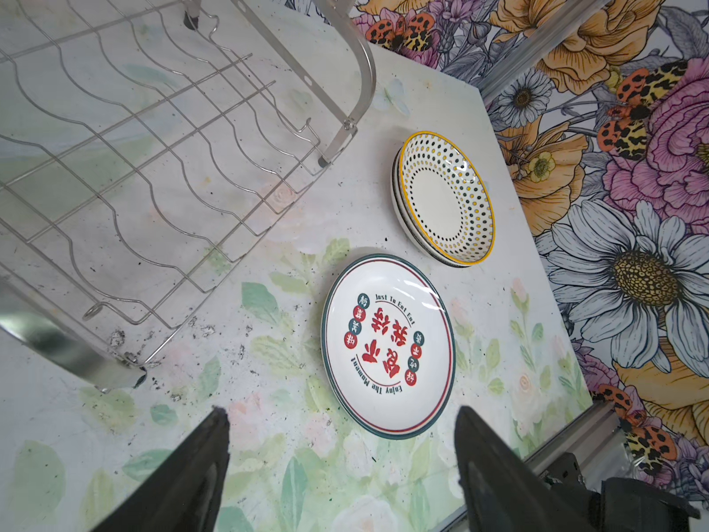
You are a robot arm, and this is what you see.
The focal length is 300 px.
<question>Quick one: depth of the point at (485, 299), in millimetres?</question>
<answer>515 mm</answer>
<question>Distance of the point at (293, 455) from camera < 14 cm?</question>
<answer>no</answer>
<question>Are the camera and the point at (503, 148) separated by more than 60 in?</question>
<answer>no</answer>
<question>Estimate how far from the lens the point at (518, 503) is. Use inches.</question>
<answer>2.6 in</answer>
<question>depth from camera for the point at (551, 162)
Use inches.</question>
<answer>27.5 in</answer>
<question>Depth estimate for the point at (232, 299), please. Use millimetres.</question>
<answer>295 mm</answer>
